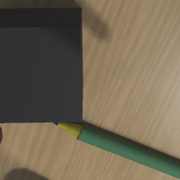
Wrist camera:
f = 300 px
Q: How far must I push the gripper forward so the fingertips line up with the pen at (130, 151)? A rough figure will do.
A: approximately 0.05 metres
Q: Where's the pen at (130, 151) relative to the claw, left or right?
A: right
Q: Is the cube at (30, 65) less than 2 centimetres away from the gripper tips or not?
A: no
